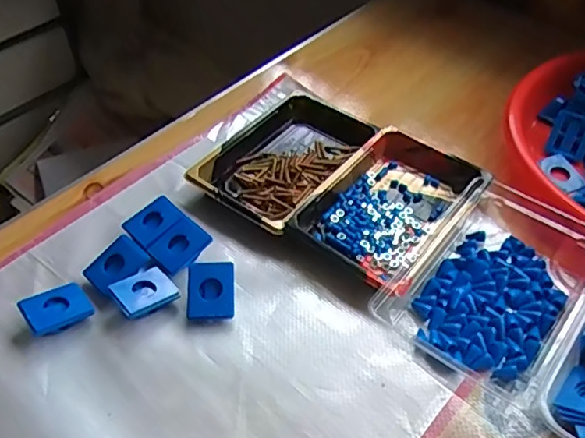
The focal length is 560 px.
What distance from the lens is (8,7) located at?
3.396ft

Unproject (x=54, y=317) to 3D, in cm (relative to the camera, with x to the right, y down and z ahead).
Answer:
(-17.0, 7.1, 40.2)

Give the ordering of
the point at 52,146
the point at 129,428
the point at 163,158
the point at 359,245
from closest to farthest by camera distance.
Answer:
the point at 129,428
the point at 359,245
the point at 163,158
the point at 52,146

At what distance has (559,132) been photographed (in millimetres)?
538

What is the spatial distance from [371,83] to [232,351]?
361 mm

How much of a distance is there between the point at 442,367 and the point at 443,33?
0.477 metres

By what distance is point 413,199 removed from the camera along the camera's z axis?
49.9cm

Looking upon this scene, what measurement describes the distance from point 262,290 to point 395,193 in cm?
15.3

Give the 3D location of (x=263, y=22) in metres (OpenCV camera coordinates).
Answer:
(-0.069, -0.463, 1.326)

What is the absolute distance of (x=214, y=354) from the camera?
399 mm

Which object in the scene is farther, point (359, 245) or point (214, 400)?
point (359, 245)

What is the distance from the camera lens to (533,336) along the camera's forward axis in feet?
1.310

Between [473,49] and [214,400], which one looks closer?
[214,400]

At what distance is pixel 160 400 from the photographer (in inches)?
14.73

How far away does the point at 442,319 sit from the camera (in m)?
0.411

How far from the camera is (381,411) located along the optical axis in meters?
0.368

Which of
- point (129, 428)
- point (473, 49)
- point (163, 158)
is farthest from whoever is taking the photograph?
point (473, 49)

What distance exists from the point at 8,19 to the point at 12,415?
3.054 feet

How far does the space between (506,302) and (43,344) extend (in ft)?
1.118

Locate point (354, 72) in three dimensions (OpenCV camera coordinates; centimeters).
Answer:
(7.1, -16.9, 64.5)

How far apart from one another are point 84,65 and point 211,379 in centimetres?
101.4

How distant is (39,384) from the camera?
1.246 ft

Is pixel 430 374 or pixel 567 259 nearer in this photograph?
pixel 430 374
